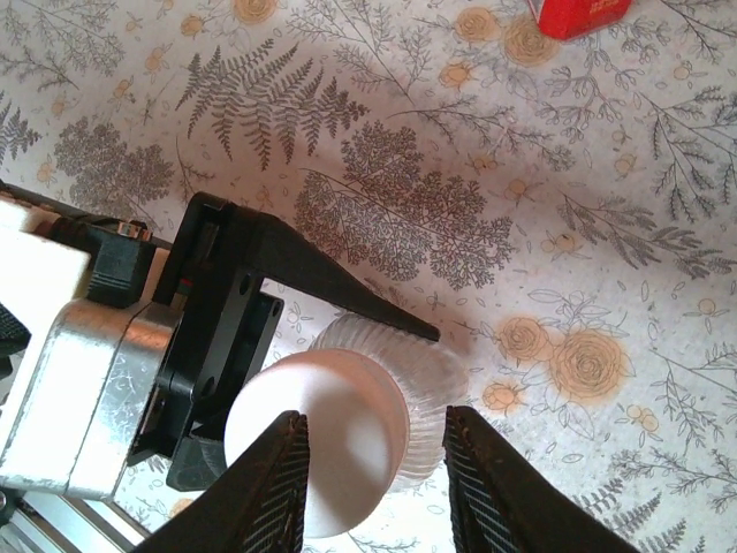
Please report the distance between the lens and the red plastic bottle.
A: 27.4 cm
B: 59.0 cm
A
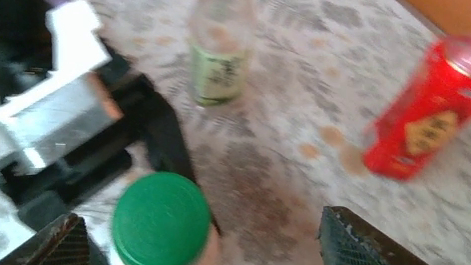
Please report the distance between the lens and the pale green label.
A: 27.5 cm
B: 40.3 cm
B
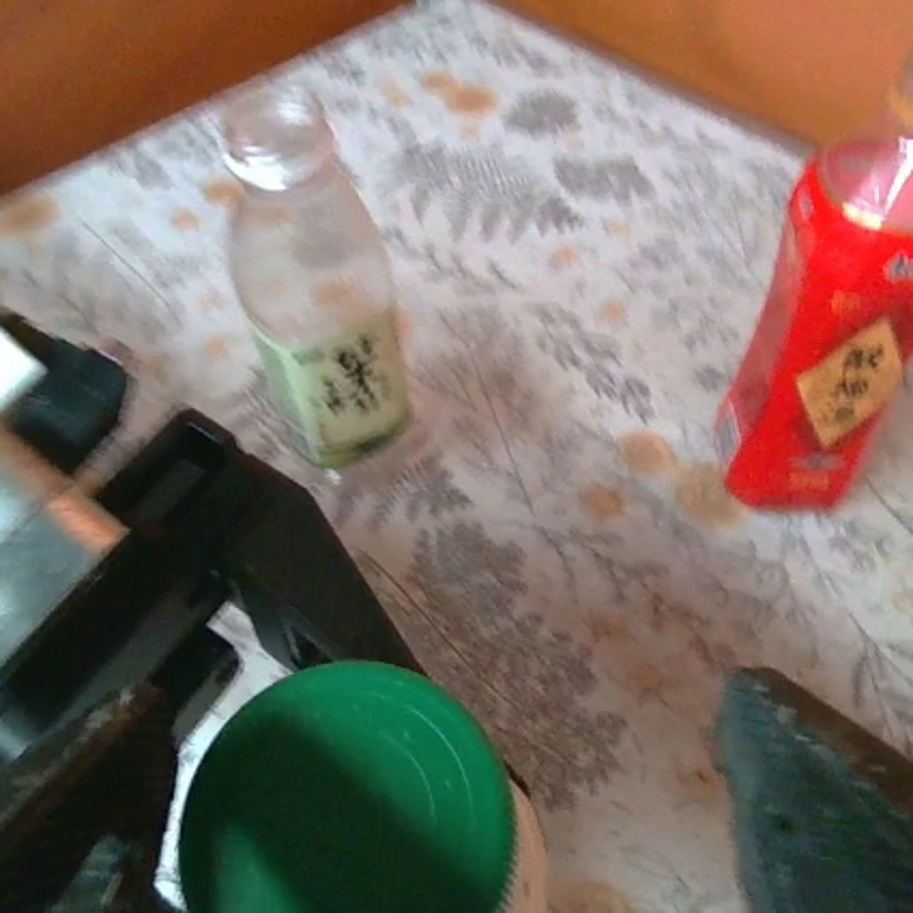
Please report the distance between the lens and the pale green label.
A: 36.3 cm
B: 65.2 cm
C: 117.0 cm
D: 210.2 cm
A
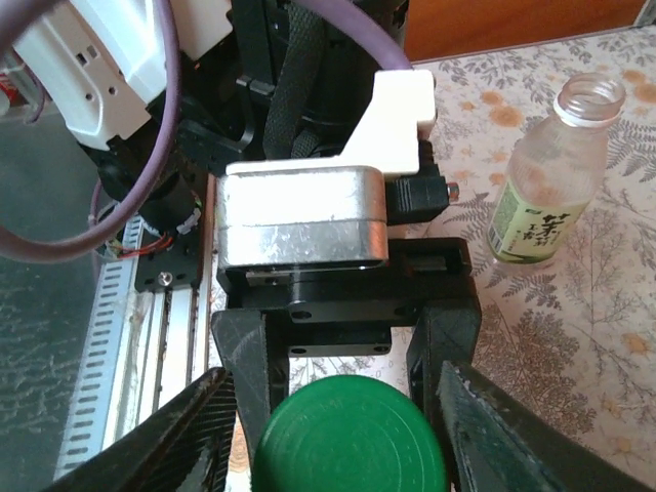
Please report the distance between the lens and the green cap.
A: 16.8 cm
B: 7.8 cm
B
